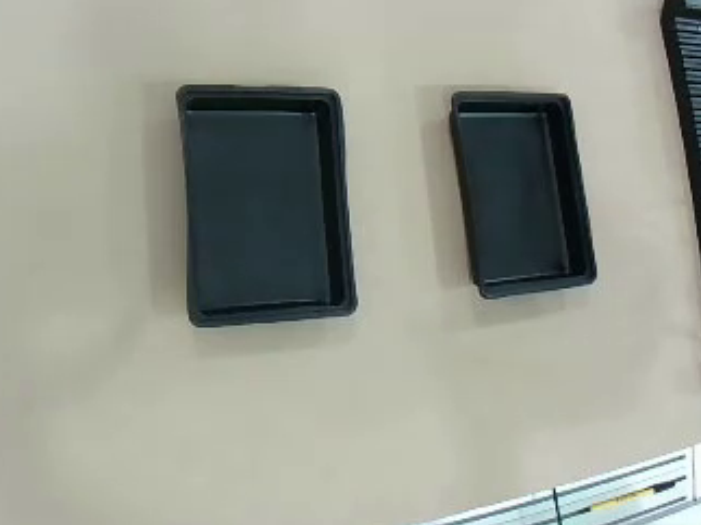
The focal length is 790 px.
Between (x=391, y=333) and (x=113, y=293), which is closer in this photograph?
(x=113, y=293)

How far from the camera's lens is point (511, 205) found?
2.434 ft

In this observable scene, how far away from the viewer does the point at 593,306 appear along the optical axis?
77.2cm

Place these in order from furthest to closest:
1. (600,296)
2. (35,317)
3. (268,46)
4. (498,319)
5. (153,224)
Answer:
1. (600,296)
2. (498,319)
3. (268,46)
4. (153,224)
5. (35,317)

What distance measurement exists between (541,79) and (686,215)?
0.240 m

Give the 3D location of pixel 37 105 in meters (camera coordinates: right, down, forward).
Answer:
(-0.247, -0.128, 0.581)

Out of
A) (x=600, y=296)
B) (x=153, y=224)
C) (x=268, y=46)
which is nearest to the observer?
(x=153, y=224)

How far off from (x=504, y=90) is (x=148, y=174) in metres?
0.356

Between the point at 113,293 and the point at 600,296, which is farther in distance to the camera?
the point at 600,296

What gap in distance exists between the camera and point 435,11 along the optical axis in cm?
72.7

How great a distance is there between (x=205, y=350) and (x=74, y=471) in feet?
0.469

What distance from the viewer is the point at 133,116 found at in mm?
610

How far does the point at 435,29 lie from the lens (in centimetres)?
72.5

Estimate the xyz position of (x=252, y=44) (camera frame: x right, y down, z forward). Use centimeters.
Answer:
(-8.4, -18.8, 65.4)

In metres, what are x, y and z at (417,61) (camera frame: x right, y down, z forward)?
(0.063, -0.188, 0.716)

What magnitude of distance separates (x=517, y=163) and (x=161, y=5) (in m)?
0.364

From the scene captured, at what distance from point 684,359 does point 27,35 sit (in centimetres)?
74.0

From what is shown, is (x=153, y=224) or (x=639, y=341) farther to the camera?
(x=639, y=341)

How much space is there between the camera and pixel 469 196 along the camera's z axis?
0.698m

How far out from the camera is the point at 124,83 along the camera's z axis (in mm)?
609

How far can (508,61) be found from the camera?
756mm

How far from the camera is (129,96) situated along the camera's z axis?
23.99 inches

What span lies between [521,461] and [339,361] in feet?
0.703
